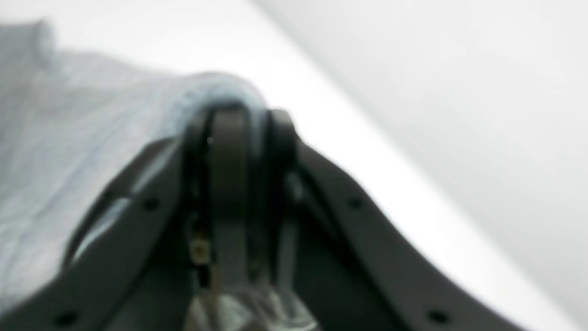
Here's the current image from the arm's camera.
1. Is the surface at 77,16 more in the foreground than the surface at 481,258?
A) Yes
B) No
A) Yes
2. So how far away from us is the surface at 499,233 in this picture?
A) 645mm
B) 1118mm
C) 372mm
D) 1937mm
A) 645mm
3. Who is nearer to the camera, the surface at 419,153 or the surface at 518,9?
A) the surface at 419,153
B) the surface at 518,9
B) the surface at 518,9
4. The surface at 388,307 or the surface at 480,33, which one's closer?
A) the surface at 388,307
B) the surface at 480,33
A) the surface at 388,307
